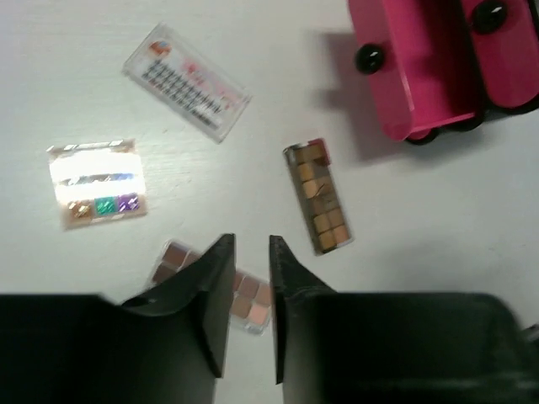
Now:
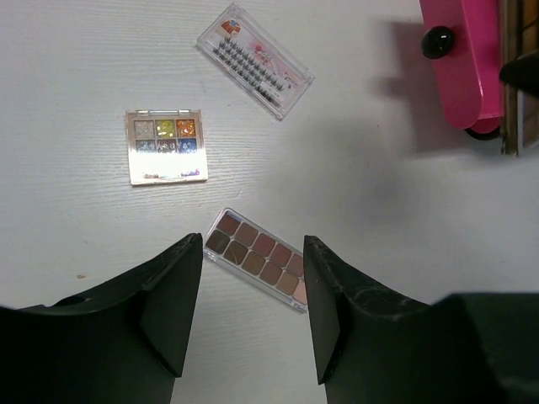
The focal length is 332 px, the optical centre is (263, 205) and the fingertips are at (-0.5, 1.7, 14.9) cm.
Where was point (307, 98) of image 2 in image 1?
[247, 117]
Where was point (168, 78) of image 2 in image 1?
[96, 108]
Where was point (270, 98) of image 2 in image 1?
[208, 121]
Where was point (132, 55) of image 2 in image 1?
[52, 85]
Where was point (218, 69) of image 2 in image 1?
[150, 94]
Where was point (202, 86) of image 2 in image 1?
[134, 113]
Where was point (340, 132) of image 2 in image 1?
[283, 149]
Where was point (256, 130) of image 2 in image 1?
[196, 155]
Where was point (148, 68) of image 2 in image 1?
[72, 99]
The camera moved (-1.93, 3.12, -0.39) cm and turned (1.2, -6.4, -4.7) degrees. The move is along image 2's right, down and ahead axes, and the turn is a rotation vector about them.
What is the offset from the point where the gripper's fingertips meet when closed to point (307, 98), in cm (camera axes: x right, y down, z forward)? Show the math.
Same point in image 1: (247, 117)
Lens distortion: small
With the camera's turn undone = (247, 117) rotated by (-1.2, 6.4, 4.7) degrees = (291, 125)
Shift in y = 125 − 98 = 27 px
Pixels from centre = 125 − 205 = -80 px
Depth = (focal length × move down − pixels from centre × move ahead) ÷ shift = (332 × 3.12 − (-80) × (-0.39)) ÷ 27 = (1035.84 − 31.2) ÷ 27 = 1004.64 ÷ 27 = 37.2 cm
Right of the camera = (x − centre x) × depth ÷ focal length = (307 − 263) × 37.2 ÷ 332 = 4.9 cm
Down from the camera = (y − centre y) × depth ÷ focal length = (98 − 205) × 37.2 ÷ 332 = -12.0 cm
Offset = (right, down, depth) − fingertips = (4.9, -12.0, 37.2) − (-0.5, 1.7, 14.9) = (5.4, -13.7, 22.3) cm
Would the fingertips close on that exact spot? no
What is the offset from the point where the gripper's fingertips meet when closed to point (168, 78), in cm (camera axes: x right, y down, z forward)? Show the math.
Same point in image 1: (96, 108)
Lens distortion: small
With the camera's turn undone = (96, 108) rotated by (-1.2, 6.4, 4.7) degrees = (149, 109)
Shift in y = 109 − 78 = 31 px
Pixels from centre = 109 − 205 = -96 px
Depth = (focal length × move down − pixels from centre × move ahead) ÷ shift = (332 × 3.12 − (-96) × (-0.39)) ÷ 31 = (1035.84 − 37.44) ÷ 31 = 998.4 ÷ 31 = 32.2 cm
Right of the camera = (x − centre x) × depth ÷ focal length = (168 − 263) × 32.2 ÷ 332 = -9.2 cm
Down from the camera = (y − centre y) × depth ÷ focal length = (78 − 205) × 32.2 ÷ 332 = -12.3 cm
Offset = (right, down, depth) − fingertips = (-9.2, -12.3, 32.2) − (-0.5, 1.7, 14.9) = (-8.7, -14.0, 17.3) cm
Would the fingertips close on that exact spot? no
